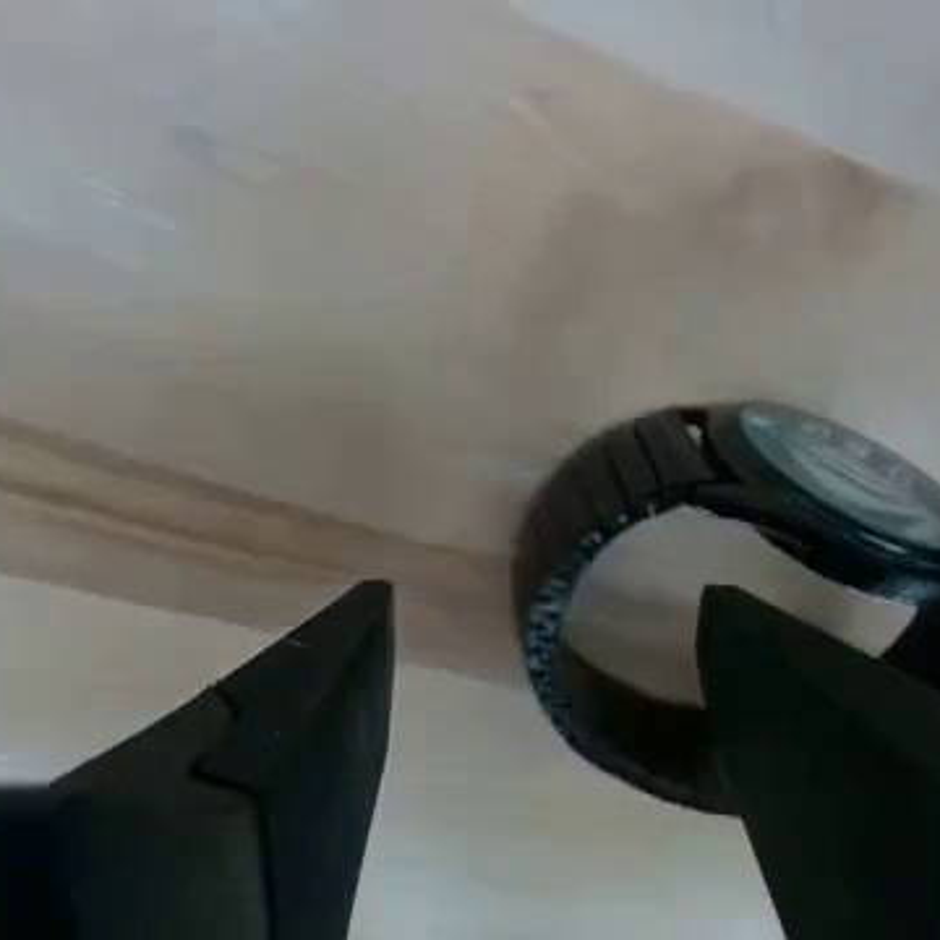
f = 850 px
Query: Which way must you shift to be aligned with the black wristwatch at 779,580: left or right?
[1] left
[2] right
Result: [2] right
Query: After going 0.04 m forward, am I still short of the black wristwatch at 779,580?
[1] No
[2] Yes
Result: [1] No
